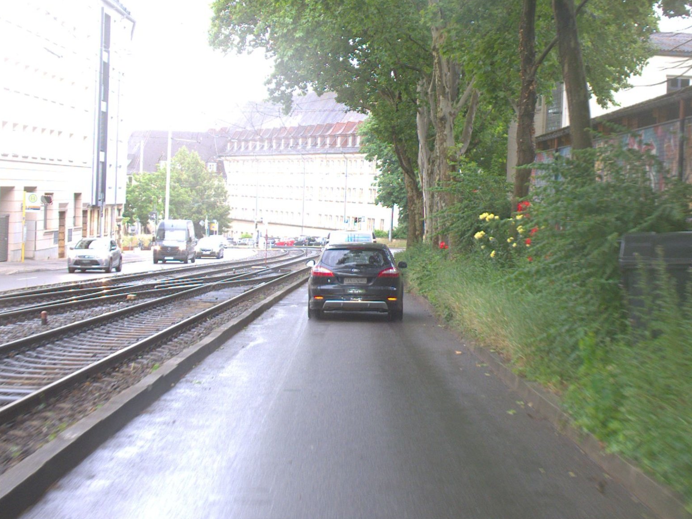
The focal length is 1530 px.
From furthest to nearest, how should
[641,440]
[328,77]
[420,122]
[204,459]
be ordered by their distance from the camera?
1. [328,77]
2. [420,122]
3. [204,459]
4. [641,440]

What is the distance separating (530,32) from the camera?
1286 inches

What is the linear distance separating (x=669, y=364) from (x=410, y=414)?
386 centimetres

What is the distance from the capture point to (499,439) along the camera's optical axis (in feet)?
42.2

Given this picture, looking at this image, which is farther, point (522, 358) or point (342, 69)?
point (342, 69)

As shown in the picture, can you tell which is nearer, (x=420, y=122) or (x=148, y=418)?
(x=148, y=418)

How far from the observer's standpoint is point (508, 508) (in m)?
9.74

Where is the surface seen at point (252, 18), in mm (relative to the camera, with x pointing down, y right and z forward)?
(-12078, -4734, 77410)

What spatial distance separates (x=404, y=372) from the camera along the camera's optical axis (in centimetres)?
1870

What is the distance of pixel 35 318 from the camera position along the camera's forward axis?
26.7 metres

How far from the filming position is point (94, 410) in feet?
48.0

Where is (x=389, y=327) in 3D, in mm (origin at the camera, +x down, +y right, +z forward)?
(1176, 754, 26884)

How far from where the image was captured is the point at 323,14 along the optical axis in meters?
54.8

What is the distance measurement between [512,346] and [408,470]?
7.42m

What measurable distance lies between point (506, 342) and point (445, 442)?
623cm

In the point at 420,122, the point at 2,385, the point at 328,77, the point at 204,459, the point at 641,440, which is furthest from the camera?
the point at 328,77

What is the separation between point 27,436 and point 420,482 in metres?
3.60

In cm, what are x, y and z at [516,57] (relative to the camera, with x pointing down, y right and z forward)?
(-398, 338, 3030)

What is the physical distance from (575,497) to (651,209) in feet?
19.1

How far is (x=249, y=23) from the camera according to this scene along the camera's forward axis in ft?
247

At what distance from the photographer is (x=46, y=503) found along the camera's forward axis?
29.4 feet

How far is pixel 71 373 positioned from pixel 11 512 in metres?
9.83

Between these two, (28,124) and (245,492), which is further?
(28,124)
